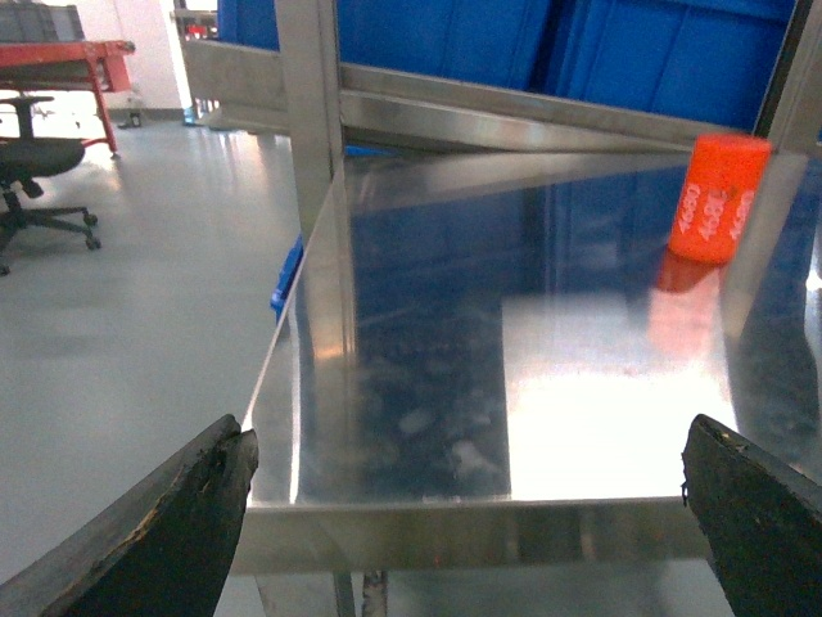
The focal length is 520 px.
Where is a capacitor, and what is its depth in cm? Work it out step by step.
Pixel: (716, 199)
Edge pixels: (682, 186), (750, 207)
Apparent size = √((750 − 682)² + (207 − 186)²) = 71 px
Real size ≈ 4.8 cm
Depth = focal length × real size ÷ apparent size = 520 × 4.8 ÷ 71 = 35.2 cm
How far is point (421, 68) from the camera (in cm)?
75.5
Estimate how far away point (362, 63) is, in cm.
74.7
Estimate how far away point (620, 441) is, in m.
0.22
